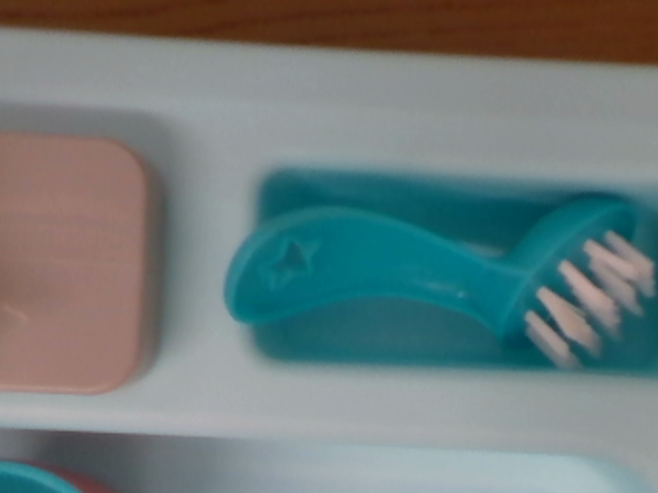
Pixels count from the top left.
If you measured straight from the spot at pixel <314, 492> to the spot at pixel <314, 198> with a ruler, what would you get? In centimetres, please.
Answer: 8.9 cm
Locate the teal brush and estimate the distance from the camera (centimetres). If it isn't there, say "n/a".
Answer: <434, 281>, 25.1 cm
